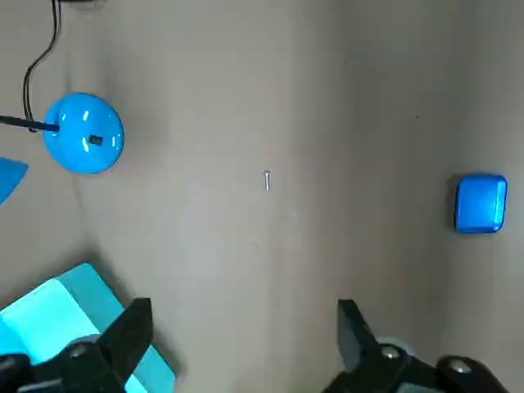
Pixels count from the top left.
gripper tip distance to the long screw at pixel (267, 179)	43.6 centimetres
